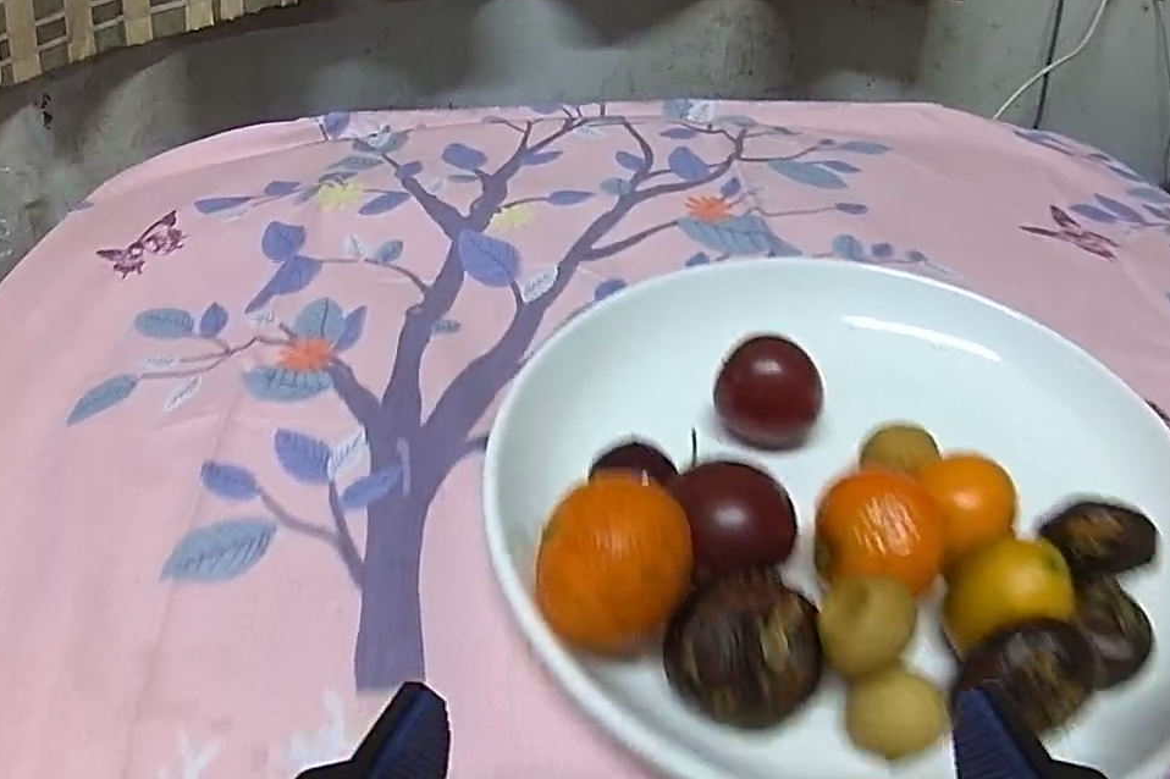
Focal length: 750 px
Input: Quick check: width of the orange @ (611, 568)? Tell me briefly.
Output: It's about 3.8 centimetres across.
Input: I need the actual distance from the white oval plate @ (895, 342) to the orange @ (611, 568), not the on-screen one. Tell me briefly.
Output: Best guess: 19.3 centimetres.
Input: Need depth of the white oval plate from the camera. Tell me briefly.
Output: It's roughly 31.5 centimetres from the lens.
